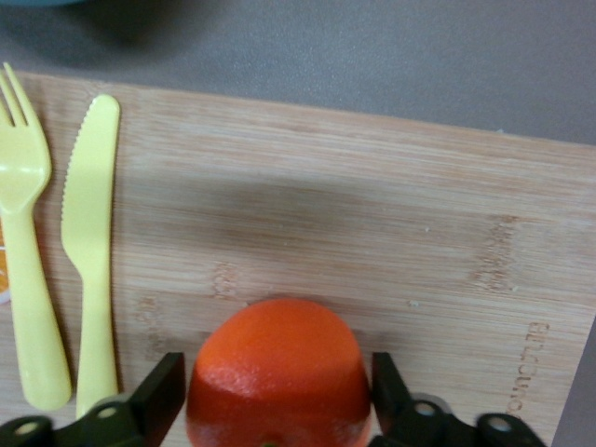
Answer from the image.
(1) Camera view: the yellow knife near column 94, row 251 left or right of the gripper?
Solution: Left
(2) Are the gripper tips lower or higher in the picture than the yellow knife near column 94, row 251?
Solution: Lower
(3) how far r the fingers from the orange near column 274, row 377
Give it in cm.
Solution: 4.3 cm
